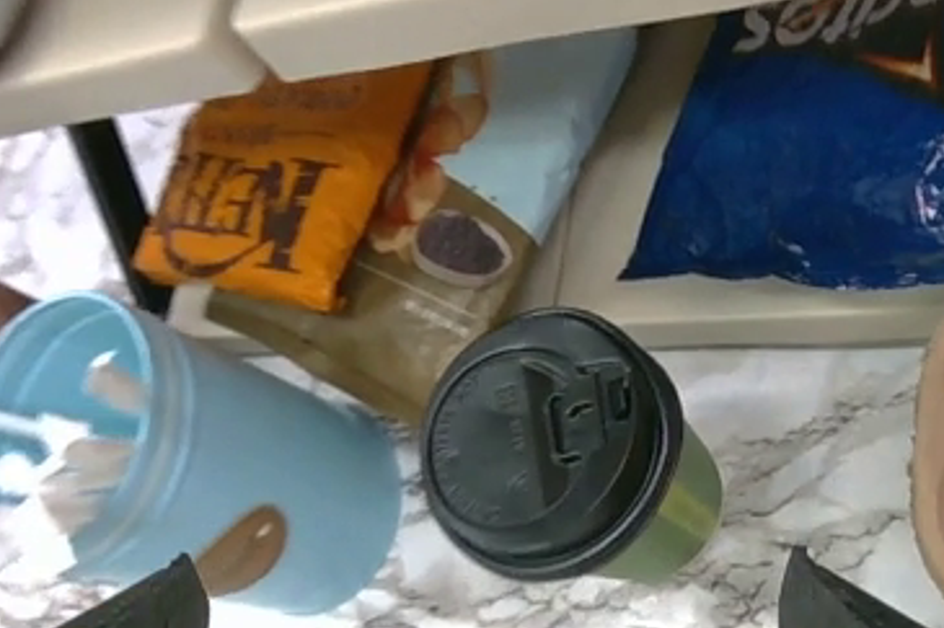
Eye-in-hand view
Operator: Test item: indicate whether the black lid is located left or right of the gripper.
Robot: In the photo, the black lid is found to the right of the gripper.
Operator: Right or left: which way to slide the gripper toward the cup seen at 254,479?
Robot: Aligning the TCP with the cup seen at 254,479 requires a shift to the left.
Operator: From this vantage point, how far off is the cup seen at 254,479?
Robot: The z-distance from the camera to the cup seen at 254,479 is 39 centimeters.
